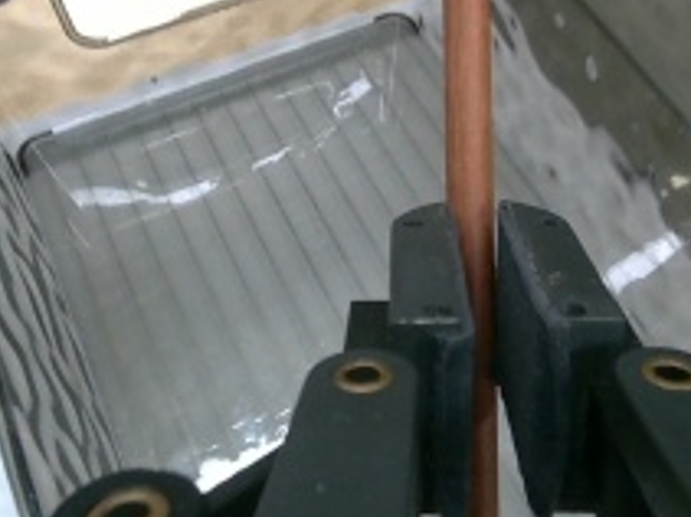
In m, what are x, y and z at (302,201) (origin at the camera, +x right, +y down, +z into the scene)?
(-0.013, -0.019, 0.233)

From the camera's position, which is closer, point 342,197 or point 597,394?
point 597,394

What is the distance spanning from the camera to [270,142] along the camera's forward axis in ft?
0.799

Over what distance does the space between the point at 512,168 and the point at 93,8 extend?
5.61 inches

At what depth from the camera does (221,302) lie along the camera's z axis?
0.714 ft

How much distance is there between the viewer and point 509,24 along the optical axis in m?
0.208

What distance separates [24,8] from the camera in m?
0.204

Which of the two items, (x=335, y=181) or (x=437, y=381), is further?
(x=335, y=181)

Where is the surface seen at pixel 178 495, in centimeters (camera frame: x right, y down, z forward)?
(-1.4, 2.0, 6.2)

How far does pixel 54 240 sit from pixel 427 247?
170 mm

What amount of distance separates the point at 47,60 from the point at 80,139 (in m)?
0.030

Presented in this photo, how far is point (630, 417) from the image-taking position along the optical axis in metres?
0.063

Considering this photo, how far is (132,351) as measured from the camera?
0.211 m

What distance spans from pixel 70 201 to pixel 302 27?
3.94 inches

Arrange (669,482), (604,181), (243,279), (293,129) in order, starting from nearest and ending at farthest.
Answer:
(669,482), (604,181), (243,279), (293,129)

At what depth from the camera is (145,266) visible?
0.223 meters

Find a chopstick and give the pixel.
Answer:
[469, 17]

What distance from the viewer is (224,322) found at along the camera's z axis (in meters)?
0.215
